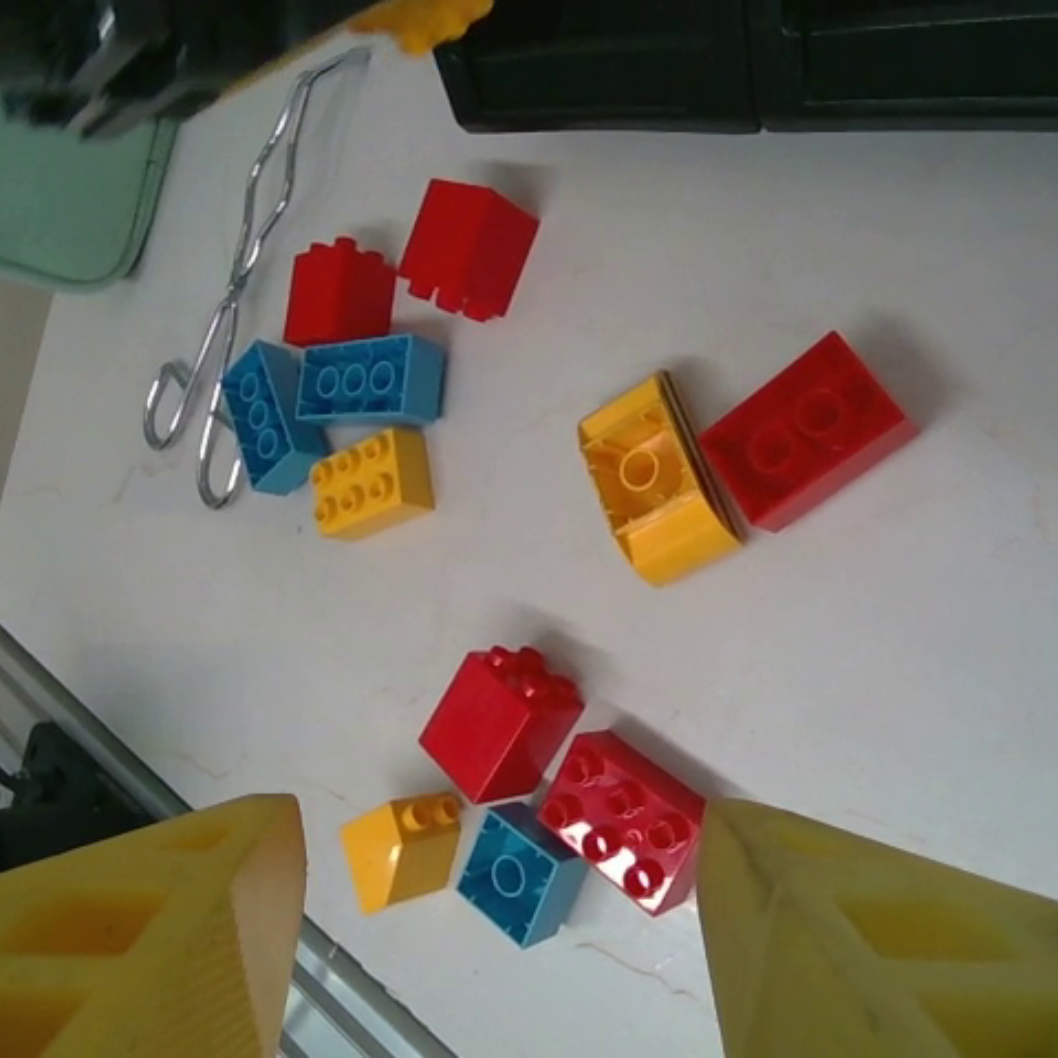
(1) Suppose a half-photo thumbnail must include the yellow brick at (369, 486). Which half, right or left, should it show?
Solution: Left.
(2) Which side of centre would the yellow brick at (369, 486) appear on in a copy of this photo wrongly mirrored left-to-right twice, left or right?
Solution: Left.
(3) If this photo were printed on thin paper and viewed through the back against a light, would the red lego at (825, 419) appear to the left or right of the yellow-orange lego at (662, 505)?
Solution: Left.
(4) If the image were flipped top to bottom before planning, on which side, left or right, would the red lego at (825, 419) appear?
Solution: Right.
